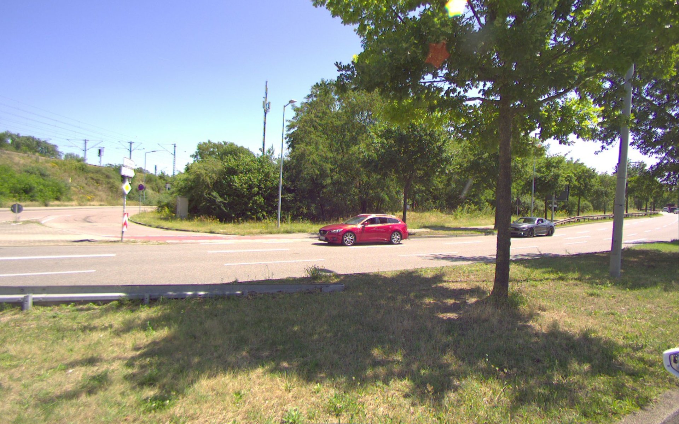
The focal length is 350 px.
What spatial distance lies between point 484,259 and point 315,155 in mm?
22139

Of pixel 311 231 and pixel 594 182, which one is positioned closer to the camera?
pixel 311 231

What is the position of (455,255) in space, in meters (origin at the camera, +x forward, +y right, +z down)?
(12.05, 3.93, 1.35)

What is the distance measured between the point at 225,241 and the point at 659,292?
563 inches

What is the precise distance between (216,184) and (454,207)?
90.4ft

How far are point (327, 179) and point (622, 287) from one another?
81.0 feet

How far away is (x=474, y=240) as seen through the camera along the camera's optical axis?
18.8 meters

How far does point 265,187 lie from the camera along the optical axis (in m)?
28.7

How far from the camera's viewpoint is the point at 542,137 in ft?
21.8

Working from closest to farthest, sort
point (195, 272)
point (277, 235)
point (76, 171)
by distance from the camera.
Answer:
point (195, 272), point (277, 235), point (76, 171)

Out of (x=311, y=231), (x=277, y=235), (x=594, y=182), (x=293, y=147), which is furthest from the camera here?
(x=594, y=182)

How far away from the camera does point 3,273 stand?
7.29 meters

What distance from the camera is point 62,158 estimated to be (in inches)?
2044

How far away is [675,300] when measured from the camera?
18.7 feet

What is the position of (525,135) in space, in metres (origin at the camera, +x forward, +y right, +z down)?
(6.00, 3.16, -1.32)

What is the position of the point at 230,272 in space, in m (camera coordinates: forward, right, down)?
(7.91, -2.53, 1.28)

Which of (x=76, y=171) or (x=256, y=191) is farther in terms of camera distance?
(x=76, y=171)

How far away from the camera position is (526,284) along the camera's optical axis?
6.95m

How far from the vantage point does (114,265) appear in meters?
8.57

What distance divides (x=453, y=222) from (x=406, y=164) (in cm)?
1217

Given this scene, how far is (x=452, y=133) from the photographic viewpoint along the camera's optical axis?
7.74 metres

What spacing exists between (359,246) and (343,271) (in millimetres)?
7206

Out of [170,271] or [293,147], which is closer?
[170,271]
